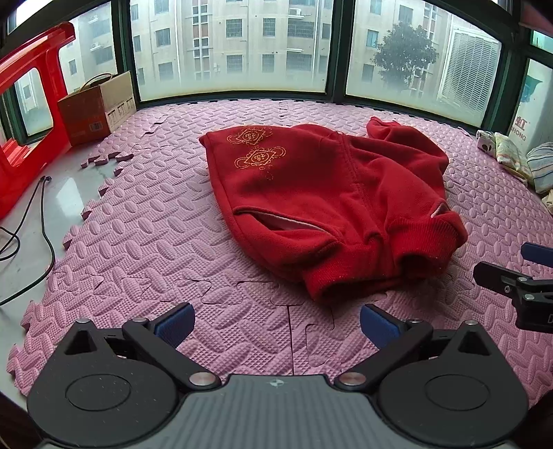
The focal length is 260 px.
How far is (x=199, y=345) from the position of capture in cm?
17.0

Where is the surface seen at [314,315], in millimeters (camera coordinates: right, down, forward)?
(28, 56, 192)

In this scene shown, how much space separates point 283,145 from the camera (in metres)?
0.296

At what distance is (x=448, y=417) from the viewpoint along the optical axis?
38mm

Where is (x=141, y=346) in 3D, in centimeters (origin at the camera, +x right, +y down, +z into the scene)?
(-4.5, 3.4, 7.2)

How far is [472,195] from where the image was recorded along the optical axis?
1.103 ft

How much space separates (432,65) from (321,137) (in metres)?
0.642

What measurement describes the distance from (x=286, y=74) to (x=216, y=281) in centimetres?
64.7

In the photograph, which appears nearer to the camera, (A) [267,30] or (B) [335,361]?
(B) [335,361]

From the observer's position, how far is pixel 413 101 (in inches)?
25.19

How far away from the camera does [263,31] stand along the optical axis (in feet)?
1.677

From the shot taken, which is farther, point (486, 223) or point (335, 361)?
point (486, 223)

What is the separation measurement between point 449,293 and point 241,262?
0.202 metres

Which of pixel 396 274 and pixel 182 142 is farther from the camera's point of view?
pixel 182 142

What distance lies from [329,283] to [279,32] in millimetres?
681

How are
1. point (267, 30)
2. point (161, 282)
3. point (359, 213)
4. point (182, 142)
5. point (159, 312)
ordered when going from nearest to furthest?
point (159, 312)
point (161, 282)
point (359, 213)
point (182, 142)
point (267, 30)

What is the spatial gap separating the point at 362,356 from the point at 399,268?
0.263 ft

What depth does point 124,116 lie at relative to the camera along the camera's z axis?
1.768 feet

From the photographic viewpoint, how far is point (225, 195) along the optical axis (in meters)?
0.253

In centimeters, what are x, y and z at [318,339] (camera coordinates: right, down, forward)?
(3.0, 7.0, 17.8)

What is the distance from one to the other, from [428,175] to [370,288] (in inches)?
8.17

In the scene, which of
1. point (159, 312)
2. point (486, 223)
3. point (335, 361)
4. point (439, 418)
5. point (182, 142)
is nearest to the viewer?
point (439, 418)

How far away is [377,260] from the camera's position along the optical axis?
201 millimetres
